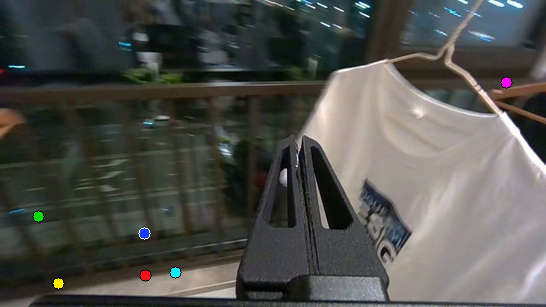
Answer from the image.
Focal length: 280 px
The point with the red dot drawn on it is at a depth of 1136 millimetres.
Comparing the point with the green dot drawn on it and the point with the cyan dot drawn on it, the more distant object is the point with the cyan dot drawn on it.
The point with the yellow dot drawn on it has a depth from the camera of 1070 millimetres.
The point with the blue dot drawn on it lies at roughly 1065 millimetres from the camera.
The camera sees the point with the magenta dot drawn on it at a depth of 1065 millimetres.
